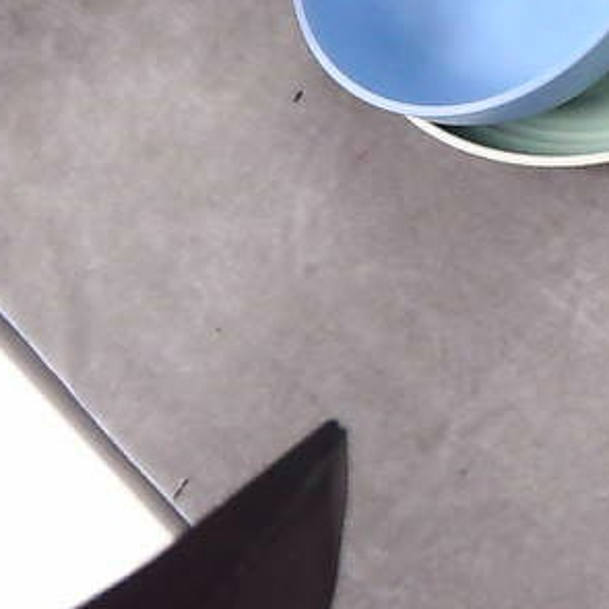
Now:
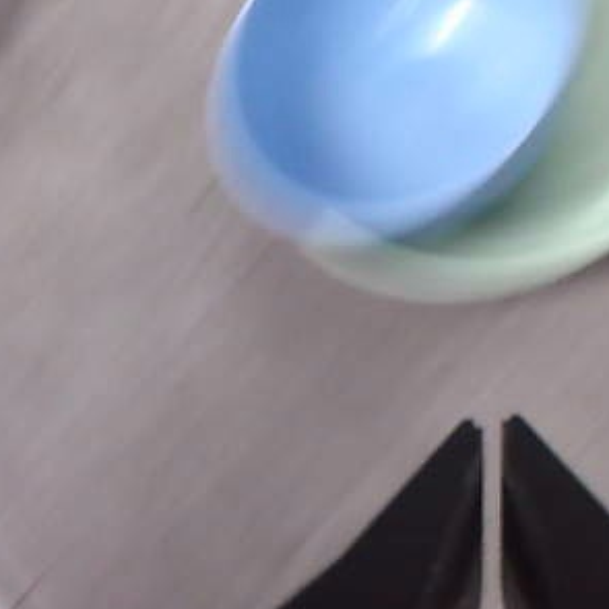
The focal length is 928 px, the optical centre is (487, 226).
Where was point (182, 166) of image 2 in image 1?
[271, 66]
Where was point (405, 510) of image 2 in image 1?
on the gripper
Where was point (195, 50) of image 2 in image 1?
out of view
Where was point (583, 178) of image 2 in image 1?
out of view
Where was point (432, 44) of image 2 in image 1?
out of view
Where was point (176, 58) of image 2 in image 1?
out of view
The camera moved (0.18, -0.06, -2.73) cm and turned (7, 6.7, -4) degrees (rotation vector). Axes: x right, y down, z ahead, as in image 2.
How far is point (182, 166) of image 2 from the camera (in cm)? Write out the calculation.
Match in image 1: (271, 66)
Lens distortion: small
Corrected for the turn = (271, 66) rotated by (-7, -6.7, 4) degrees = (165, 159)
Shift in x = 165 - 182 = -17 px
Pixels from centre = 165 - 487 = -322 px
Depth = (focal length · move right - pixels from centre · move ahead) / shift = (928 · 0.18 - (-322) · (-2.73)) / (-17) = (167.04 - 879.06) / (-17) = -712.02 / (-17) = 41.9 cm
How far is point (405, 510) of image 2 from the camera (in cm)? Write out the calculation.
Match in image 1: it moves with the camera, so can't triangulate
Depth ≈ 9.5 cm
